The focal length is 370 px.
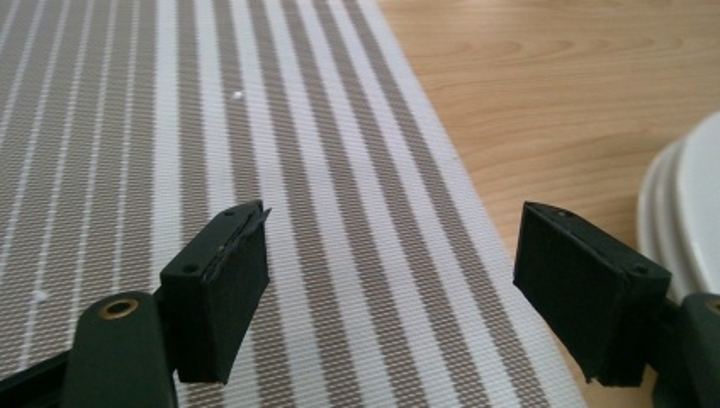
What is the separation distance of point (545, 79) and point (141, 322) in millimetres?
278

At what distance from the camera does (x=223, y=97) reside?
197 mm

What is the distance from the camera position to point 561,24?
30.5 cm

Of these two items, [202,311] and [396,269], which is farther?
[396,269]

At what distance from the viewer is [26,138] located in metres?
0.165

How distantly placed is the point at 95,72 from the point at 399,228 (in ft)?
0.587

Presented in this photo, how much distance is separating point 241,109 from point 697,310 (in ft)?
0.627

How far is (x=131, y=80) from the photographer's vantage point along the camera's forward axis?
0.636 ft

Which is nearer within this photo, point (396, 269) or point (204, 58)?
point (396, 269)

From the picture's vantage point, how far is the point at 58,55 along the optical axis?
0.642 ft

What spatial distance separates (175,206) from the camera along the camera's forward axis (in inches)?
6.23

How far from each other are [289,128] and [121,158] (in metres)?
0.079

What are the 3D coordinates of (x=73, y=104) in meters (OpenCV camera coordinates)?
(-0.140, -0.049, 0.179)

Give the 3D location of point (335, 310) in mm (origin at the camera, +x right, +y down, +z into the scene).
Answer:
(-10, 41, 145)

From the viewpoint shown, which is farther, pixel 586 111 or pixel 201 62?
pixel 586 111

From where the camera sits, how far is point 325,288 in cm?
14.9

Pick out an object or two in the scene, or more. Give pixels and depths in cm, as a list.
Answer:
- striped mat (255, 170): 17.4 cm

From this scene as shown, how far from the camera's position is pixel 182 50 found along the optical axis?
0.699 ft
